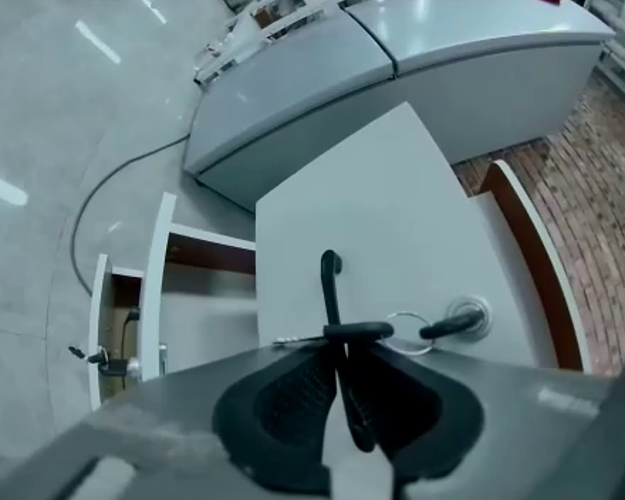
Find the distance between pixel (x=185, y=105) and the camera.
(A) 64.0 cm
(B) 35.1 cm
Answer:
A
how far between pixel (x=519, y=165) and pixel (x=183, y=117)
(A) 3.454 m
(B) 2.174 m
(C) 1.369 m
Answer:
C
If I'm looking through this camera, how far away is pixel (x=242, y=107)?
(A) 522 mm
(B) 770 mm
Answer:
A
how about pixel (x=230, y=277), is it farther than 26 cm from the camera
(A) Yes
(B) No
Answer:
A
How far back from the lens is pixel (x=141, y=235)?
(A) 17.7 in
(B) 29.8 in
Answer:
A
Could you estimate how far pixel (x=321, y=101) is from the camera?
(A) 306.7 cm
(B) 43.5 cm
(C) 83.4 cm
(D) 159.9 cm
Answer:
B
